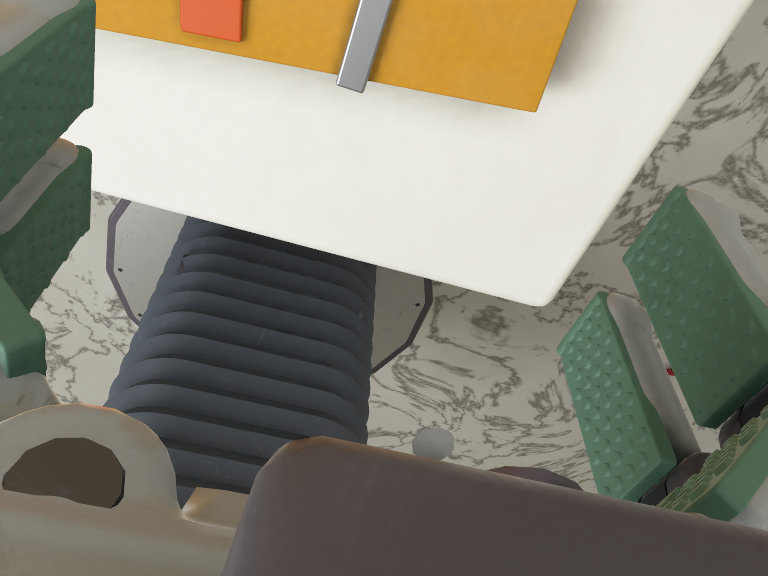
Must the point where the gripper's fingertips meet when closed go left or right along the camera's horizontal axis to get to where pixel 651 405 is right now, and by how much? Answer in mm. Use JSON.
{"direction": "right", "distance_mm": 54}

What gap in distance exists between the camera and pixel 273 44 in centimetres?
37.6

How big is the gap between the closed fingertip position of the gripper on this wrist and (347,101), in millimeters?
326

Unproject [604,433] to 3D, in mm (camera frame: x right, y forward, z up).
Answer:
(46, 133, -30)

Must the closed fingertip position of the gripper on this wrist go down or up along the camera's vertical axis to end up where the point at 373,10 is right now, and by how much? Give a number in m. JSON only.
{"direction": "up", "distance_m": 0.136}

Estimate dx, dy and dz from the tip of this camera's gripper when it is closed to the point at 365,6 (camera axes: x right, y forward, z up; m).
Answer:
(-0.007, 0.220, 0.138)

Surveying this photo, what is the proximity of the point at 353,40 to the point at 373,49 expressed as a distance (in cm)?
1.2

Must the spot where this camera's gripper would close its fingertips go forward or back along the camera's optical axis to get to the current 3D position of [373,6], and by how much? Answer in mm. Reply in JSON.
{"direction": "forward", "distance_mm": 219}

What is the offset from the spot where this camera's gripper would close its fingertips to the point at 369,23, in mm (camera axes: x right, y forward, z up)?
(-5, 226, 131)

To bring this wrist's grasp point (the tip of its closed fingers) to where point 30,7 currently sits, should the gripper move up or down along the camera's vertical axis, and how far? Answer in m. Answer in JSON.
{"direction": "up", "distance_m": 0.025}

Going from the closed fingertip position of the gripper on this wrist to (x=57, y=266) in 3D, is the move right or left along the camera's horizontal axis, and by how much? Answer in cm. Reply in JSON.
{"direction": "left", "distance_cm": 6.2}

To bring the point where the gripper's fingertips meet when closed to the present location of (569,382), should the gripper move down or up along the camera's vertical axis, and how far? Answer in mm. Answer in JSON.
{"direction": "down", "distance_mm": 40}

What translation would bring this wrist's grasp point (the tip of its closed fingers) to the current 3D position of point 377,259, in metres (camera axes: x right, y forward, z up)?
(-0.003, 0.397, 0.006)

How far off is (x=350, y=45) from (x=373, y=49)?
13mm

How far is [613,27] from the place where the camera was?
15.89 inches

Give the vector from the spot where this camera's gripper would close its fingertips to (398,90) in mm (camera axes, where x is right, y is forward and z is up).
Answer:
(13, 299, 116)

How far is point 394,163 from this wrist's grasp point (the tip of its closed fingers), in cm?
34.5

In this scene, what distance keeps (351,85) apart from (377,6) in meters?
0.048

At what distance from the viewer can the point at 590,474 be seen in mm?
1998

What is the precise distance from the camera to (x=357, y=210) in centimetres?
50.0
